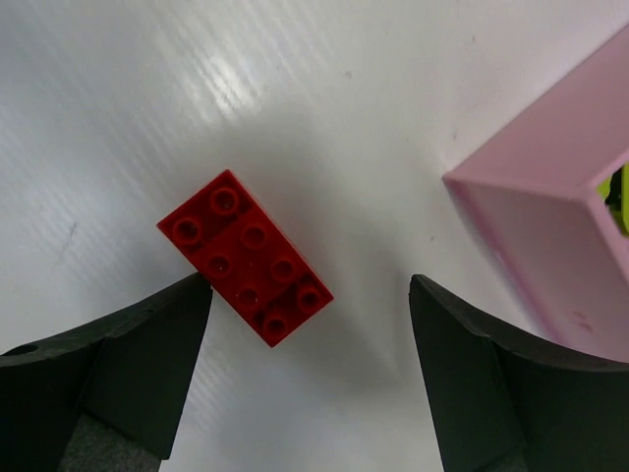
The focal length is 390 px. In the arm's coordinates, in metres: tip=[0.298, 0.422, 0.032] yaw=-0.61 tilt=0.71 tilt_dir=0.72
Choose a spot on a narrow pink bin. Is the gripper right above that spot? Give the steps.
Narrow pink bin: pixel (525, 187)
Spot straight below the gripper: (307, 282)
Error right in the picture: about 0.062 m
Error up in the picture: about 0.039 m
Picture right, in the arm's axes = (cos(yaw), sin(yaw)) = (cos(-0.61), sin(-0.61)) = (0.820, -0.573)
Picture up, in the arm's axes = (-sin(yaw), cos(yaw)) = (0.573, 0.820)
Move = error right * picture right + error up * picture up = 0.062 * (0.820, -0.573) + 0.039 * (0.573, 0.820) = (0.073, -0.004) m
New position = tip + move = (0.298, 0.422) + (0.073, -0.004) = (0.371, 0.418) m
Distance to move = sqrt(0.073^2 + (-0.004)^2) = 0.073 m
Lined up (within 0.02 m)? 0.073 >= 0.02, so no
